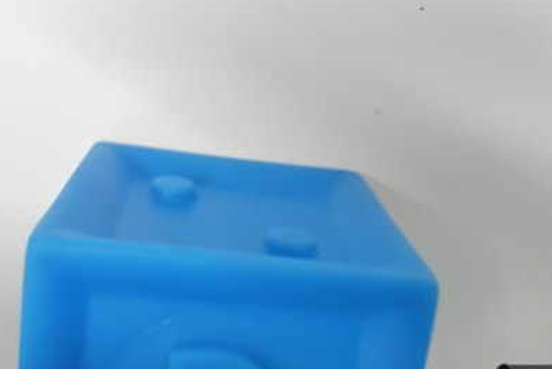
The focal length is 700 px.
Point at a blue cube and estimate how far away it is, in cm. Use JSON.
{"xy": [225, 325], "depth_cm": 9.3}
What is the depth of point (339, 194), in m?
0.128
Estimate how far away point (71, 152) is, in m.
0.137
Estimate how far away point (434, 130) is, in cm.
13.6
